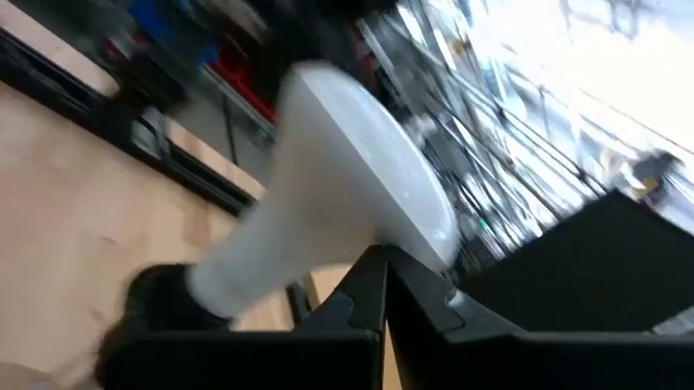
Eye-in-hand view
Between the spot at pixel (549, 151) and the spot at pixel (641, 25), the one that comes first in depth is the spot at pixel (641, 25).
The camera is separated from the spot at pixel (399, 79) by 16.7 feet.
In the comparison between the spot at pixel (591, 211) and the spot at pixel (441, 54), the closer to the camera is the spot at pixel (591, 211).
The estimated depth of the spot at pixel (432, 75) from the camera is 16.6 feet.
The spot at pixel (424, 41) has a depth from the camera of 16.1 feet.
